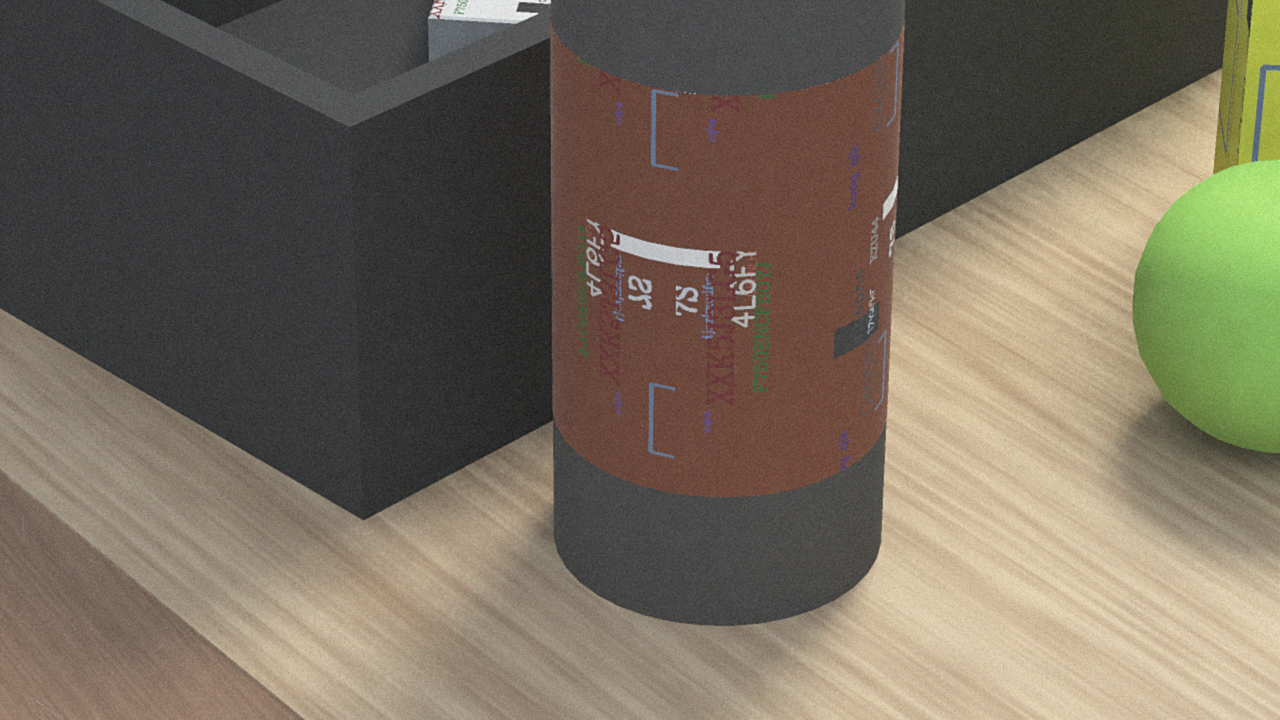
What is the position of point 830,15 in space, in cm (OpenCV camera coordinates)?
(4.5, -8.2, 97.8)

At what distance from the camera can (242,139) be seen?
1076 millimetres

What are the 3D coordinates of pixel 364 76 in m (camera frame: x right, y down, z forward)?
(-0.089, -0.091, 1.317)

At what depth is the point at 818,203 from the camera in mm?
1003

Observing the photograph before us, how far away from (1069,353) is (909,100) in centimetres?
9.3

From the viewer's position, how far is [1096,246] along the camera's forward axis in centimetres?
123.2

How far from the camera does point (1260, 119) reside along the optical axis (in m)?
1.189

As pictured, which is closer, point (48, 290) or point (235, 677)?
point (235, 677)

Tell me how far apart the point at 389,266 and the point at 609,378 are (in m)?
0.074

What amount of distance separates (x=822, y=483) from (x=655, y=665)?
0.063m

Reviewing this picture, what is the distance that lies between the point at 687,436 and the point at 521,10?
0.296 metres

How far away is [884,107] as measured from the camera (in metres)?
1.008

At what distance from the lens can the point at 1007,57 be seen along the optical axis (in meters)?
1.241

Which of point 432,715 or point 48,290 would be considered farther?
point 48,290

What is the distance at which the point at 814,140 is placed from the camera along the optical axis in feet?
3.258

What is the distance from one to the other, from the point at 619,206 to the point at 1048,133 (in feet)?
0.981

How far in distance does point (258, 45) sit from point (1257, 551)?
0.408 metres

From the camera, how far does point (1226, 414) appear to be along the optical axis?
1.105 metres

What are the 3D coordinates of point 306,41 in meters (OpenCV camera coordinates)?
(-0.109, -0.104, 1.338)

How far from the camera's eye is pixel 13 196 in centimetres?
116.9
